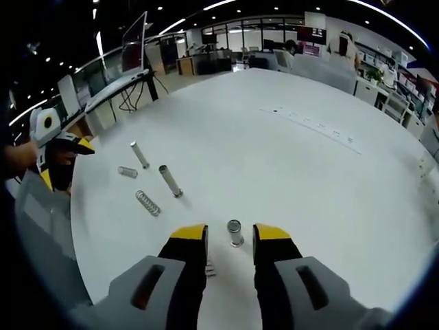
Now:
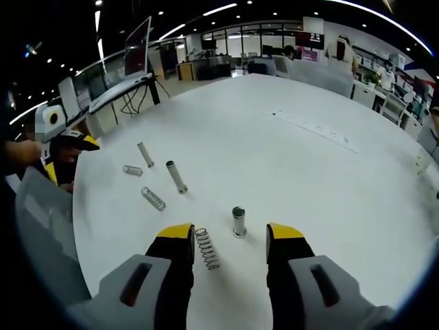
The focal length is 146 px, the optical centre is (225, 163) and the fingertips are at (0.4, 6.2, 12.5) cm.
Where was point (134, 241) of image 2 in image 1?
[131, 246]
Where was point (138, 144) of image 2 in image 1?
[132, 145]
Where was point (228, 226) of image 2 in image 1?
[224, 234]
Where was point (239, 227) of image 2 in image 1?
[235, 238]
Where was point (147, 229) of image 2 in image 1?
[143, 235]
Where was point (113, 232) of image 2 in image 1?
[109, 236]
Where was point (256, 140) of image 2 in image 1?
[255, 139]
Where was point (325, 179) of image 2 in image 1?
[327, 183]
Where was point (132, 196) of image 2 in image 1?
[128, 200]
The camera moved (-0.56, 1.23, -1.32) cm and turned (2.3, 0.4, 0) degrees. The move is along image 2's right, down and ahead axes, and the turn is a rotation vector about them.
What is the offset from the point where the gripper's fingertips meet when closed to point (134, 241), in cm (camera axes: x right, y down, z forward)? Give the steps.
In image 1: (131, 246)
Lens distortion: too large to triangulate
Depth by eye ≈ 15.4 cm
Right of the camera ≈ -12.9 cm
Down from the camera ≈ 11.1 cm
Offset = (right, down, depth) - fingertips = (-12.9, 11.1, 15.4) - (0.4, 6.2, 12.5) = (-13.3, 4.9, 2.9) cm
Between the fingers? no
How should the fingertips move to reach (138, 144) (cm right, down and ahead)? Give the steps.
In image 1: (132, 145)
Lens distortion: too large to triangulate
Depth by eye ≈ 23.0 cm
Right of the camera ≈ -16.0 cm
Down from the camera ≈ -3.4 cm
Offset = (right, down, depth) - fingertips = (-16.0, -3.4, 23.0) - (0.4, 6.2, 12.5) = (-16.4, -9.6, 10.5) cm
Between the fingers? no
